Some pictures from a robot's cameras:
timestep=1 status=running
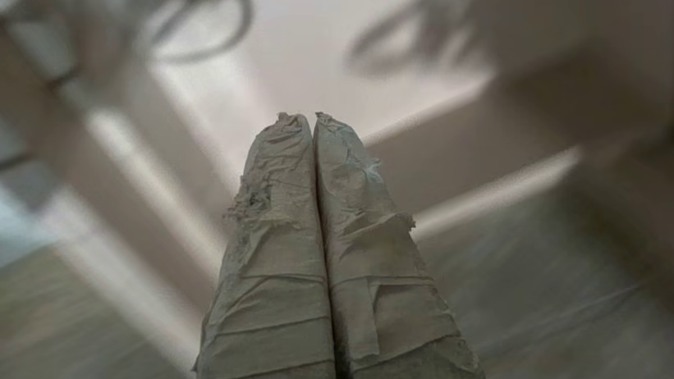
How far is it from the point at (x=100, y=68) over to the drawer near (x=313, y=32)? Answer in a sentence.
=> The point at (x=100, y=68) and the drawer near (x=313, y=32) are 174 mm apart.
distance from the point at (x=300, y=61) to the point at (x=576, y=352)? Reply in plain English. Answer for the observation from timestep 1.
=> Straight-line distance, the point at (x=300, y=61) to the point at (x=576, y=352): 322 mm.
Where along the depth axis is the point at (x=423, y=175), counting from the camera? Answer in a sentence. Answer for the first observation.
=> Relative to the camera, the point at (x=423, y=175) sits at a depth of 474 mm.
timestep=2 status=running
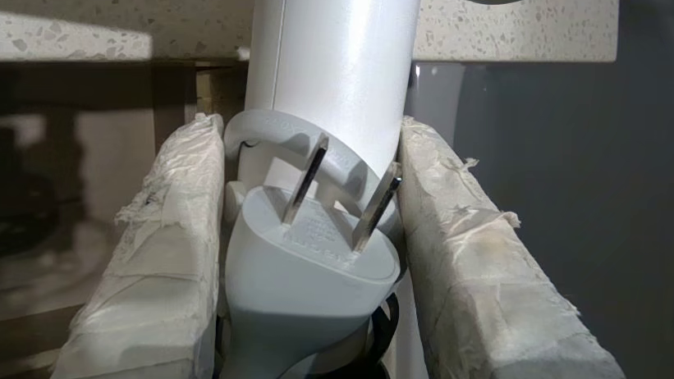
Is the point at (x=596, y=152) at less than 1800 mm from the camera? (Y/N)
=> Y
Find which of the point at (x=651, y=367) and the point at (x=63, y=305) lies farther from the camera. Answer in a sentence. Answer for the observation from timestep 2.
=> Of the point at (x=651, y=367) and the point at (x=63, y=305), the one with the larger depth is the point at (x=651, y=367).
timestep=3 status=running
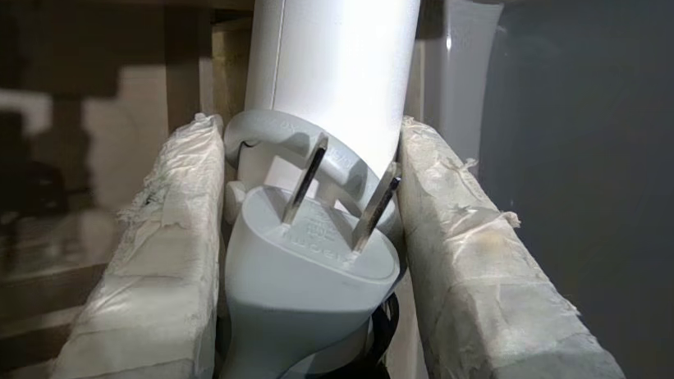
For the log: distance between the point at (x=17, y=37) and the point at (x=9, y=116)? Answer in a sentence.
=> As the crow flies, the point at (x=17, y=37) to the point at (x=9, y=116) is 96 mm.
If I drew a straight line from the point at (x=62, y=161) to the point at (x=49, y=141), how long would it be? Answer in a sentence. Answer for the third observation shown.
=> The actual distance between the point at (x=62, y=161) and the point at (x=49, y=141) is close to 30 mm.
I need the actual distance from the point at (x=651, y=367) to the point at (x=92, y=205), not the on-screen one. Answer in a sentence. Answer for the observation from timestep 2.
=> A string stretched from the point at (x=651, y=367) to the point at (x=92, y=205) would measure 1083 mm.
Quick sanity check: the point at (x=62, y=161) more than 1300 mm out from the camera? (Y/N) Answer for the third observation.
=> N
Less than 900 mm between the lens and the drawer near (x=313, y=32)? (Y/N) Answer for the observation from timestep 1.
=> Y
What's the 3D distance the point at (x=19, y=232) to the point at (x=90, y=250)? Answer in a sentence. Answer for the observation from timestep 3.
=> distance from the point at (x=19, y=232) to the point at (x=90, y=250) is roughly 95 mm
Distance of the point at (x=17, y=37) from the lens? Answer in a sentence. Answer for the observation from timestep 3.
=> Seen from the camera, the point at (x=17, y=37) lies at a depth of 582 mm.
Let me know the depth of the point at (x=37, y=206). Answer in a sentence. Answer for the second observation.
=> The point at (x=37, y=206) lies at roughly 653 mm from the camera.
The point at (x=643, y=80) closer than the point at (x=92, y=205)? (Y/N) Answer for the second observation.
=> N
